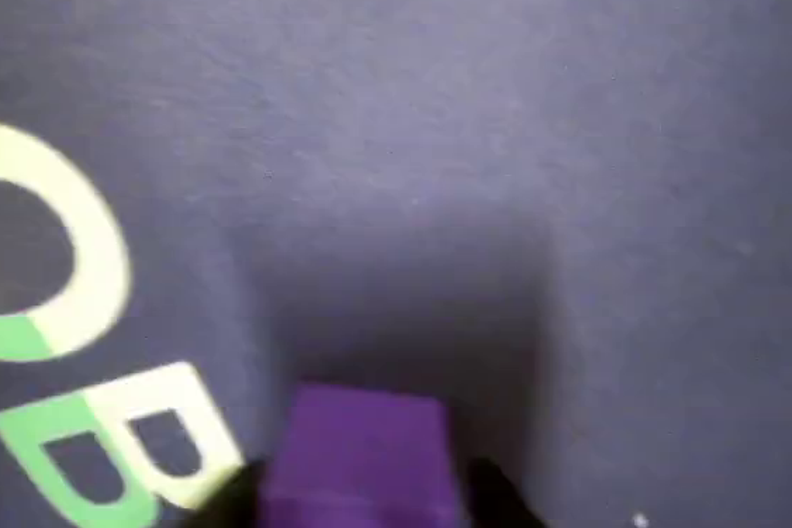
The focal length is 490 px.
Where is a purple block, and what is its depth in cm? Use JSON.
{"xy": [360, 500], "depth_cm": 5.7}
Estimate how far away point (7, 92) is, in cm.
6.3
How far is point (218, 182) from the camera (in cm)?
6.9
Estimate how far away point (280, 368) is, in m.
0.080
